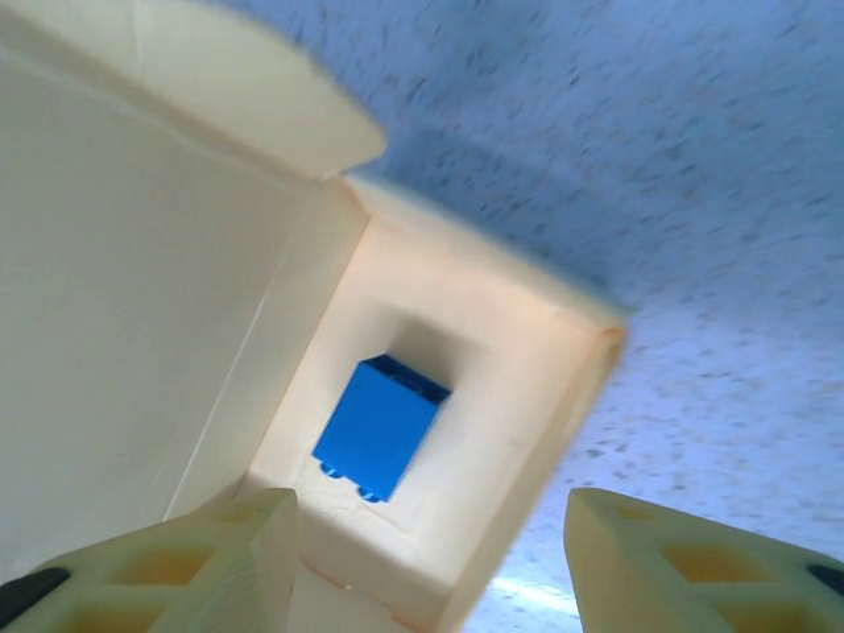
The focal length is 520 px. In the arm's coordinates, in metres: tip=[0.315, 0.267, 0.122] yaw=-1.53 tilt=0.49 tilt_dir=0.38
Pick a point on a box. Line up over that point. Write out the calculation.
Box: pixel (203, 276)
Where the gripper would land: (479, 411)
Offset right in the image ≈ -0.068 m
Offset up in the image ≈ 0.048 m
Image right, in the arm's axes = (cos(yaw), sin(yaw)) = (cos(-1.53), sin(-1.53)) = (0.041, -0.999)
Image up, in the arm's axes = (-sin(yaw), cos(yaw)) = (0.999, 0.041)
Move = offset right · image right + offset up · image up = -0.068 · (0.041, -0.999) + 0.048 · (0.999, 0.041) = (0.045, 0.070) m
Goal = tip + move = (0.315, 0.267) + (0.045, 0.070) = (0.360, 0.337) m
Length of the move = √(0.045² + 0.070²) = 0.083 m
Lined up before the move (within 0.02 m)? 0.083 ≥ 0.02, so no
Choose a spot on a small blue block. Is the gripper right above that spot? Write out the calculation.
Small blue block: pixel (388, 408)
Where the gripper would land: (479, 411)
Offset right in the image ≈ -0.028 m
Offset up in the image ≈ 0.006 m
Image right, in the arm's axes = (cos(yaw), sin(yaw)) = (cos(-1.53), sin(-1.53)) = (0.041, -0.999)
Image up, in the arm's axes = (-sin(yaw), cos(yaw)) = (0.999, 0.041)
Move = offset right · image right + offset up · image up = -0.028 · (0.041, -0.999) + 0.006 · (0.999, 0.041) = (0.005, 0.028) m
Goal = tip + move = (0.315, 0.267) + (0.005, 0.028) = (0.320, 0.295) m
Length of the move = √(0.005² + 0.028²) = 0.028 m
Lined up (within 0.02 m)? 0.028 ≥ 0.02, so no
